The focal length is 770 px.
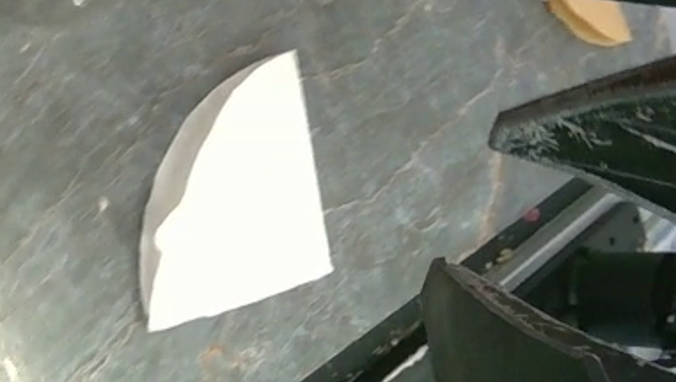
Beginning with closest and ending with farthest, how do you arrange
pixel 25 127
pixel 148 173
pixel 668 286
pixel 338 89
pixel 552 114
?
pixel 552 114 → pixel 25 127 → pixel 148 173 → pixel 338 89 → pixel 668 286

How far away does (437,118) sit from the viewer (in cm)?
48.4

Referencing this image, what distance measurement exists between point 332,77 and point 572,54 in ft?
0.82

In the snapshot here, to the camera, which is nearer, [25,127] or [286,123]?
[25,127]

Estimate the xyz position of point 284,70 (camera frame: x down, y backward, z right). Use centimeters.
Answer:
(-6.2, -39.4, -2.8)

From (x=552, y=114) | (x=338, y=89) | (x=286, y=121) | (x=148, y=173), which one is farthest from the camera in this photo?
(x=338, y=89)

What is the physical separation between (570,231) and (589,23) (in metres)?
0.16

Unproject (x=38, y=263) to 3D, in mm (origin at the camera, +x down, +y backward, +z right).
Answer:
(30, -298, -122)

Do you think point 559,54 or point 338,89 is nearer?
point 338,89

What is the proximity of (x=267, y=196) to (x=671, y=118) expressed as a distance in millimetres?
198

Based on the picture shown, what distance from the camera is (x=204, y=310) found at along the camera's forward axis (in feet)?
1.16

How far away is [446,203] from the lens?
1.586ft

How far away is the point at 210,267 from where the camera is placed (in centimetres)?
35.8

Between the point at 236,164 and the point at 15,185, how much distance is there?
112 mm

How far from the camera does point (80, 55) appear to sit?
0.32 m

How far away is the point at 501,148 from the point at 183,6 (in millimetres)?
175

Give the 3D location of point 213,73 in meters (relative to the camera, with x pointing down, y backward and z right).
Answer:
(-0.057, -0.368, -0.061)

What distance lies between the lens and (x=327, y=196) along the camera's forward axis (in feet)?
1.36

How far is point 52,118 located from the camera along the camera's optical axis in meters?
0.31

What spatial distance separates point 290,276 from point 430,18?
0.20m

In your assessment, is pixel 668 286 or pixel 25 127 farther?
pixel 668 286

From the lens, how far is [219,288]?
36.1 centimetres

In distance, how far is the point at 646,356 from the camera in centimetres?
50.4
